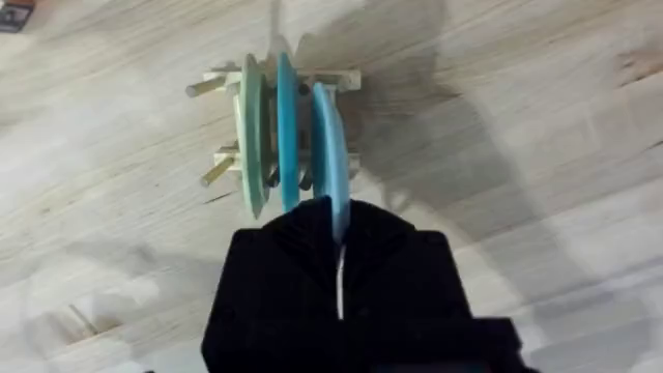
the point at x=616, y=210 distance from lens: 338 mm
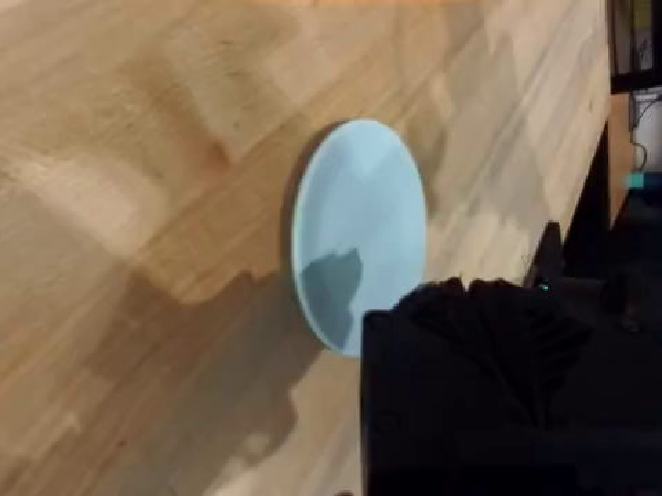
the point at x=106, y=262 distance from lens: 149 mm
